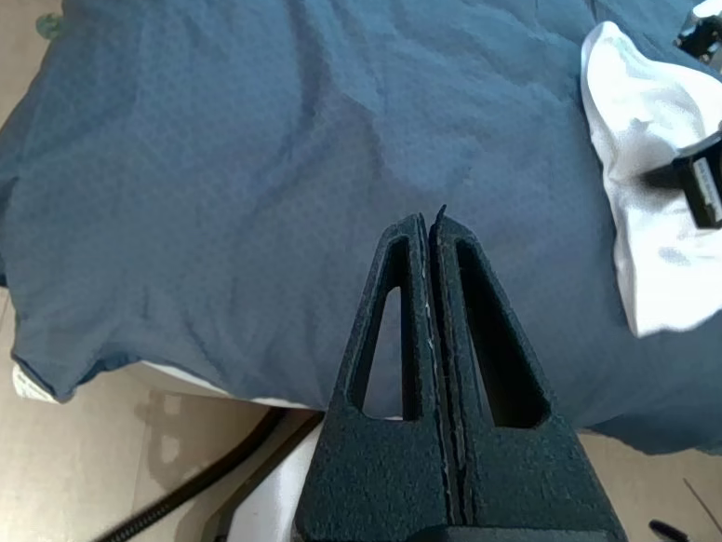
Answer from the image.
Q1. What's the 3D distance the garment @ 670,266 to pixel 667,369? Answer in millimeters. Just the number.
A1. 104

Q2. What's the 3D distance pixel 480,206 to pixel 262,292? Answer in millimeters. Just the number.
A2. 153

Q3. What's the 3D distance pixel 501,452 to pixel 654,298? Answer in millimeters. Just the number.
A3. 400

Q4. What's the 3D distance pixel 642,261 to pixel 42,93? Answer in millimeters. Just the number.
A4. 397

